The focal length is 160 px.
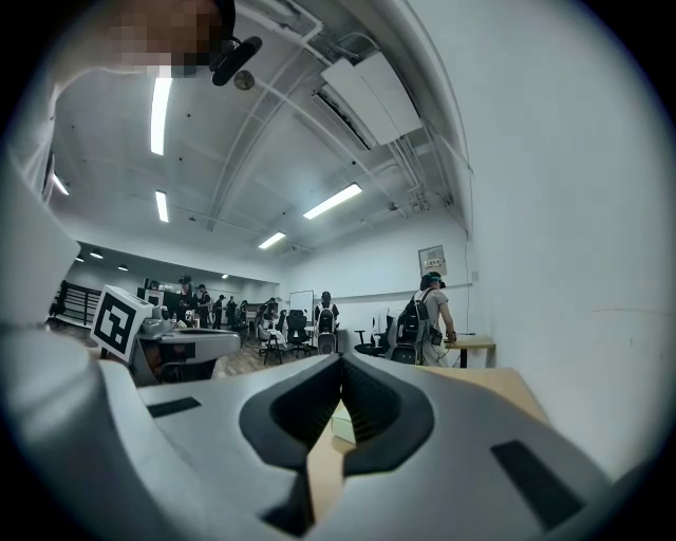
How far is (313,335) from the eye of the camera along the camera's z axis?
14.277 feet

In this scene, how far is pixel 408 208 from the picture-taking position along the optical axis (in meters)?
2.99

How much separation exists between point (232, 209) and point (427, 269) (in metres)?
4.67

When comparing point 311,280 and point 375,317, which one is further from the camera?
point 311,280

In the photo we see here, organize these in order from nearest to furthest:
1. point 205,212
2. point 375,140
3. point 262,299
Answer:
point 375,140, point 205,212, point 262,299

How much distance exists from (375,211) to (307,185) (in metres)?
1.48

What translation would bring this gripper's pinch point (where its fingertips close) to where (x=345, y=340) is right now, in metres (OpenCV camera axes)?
(0.157, 1.579, 3.558)

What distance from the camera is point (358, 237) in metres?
3.88

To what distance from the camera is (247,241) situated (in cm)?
502.2

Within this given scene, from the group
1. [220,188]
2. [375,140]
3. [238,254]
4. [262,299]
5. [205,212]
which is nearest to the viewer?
[375,140]

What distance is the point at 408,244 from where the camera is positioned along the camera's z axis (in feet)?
10.03

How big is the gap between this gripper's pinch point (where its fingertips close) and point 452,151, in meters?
1.77

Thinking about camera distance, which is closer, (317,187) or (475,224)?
(475,224)

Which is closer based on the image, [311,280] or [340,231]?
[340,231]

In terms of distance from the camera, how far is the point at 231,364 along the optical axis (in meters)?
2.55

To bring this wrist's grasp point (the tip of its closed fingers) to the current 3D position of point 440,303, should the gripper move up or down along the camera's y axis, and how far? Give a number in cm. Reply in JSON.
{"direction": "down", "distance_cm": 24.6}

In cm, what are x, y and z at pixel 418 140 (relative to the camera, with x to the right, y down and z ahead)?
(108.6, -183.1, 167.4)

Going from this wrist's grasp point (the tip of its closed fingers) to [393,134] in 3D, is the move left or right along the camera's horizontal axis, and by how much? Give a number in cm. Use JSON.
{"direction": "right", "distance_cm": 59.1}

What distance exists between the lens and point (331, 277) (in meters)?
4.27

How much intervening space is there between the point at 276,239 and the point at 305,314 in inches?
92.31

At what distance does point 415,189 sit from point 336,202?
1444 mm

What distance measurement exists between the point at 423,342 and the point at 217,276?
20.854 ft

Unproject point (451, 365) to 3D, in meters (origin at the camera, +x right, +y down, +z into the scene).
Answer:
(1.891, 1.556, 2.145)

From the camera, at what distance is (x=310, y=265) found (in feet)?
16.23

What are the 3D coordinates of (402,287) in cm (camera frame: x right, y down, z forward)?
(124.4, 29.1, 299.9)

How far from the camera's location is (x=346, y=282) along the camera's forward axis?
12.809 feet

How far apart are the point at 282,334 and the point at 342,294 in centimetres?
189.1
